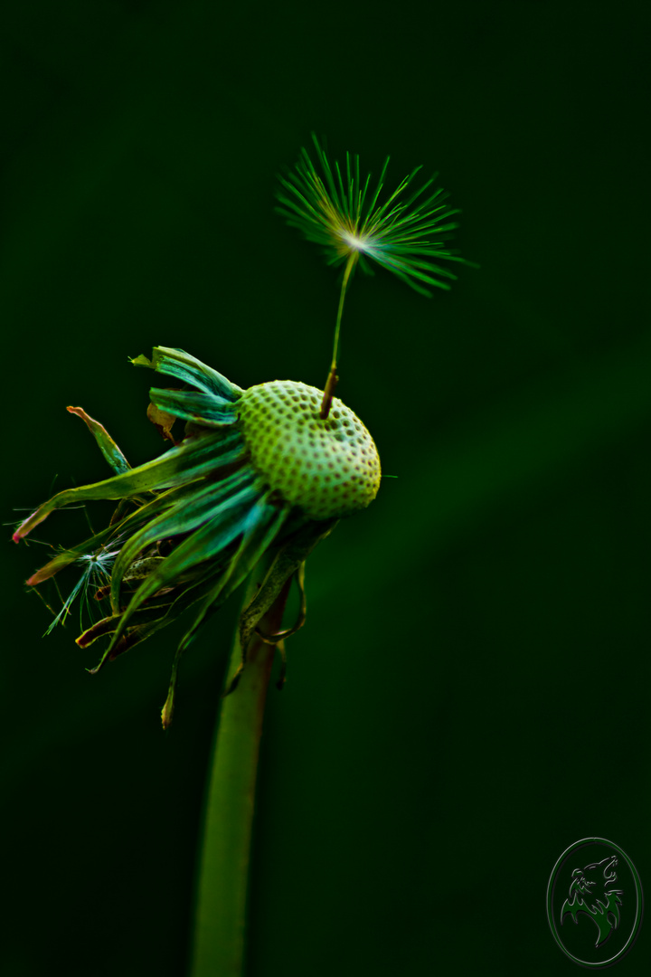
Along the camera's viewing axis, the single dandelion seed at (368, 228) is 0.06m out.
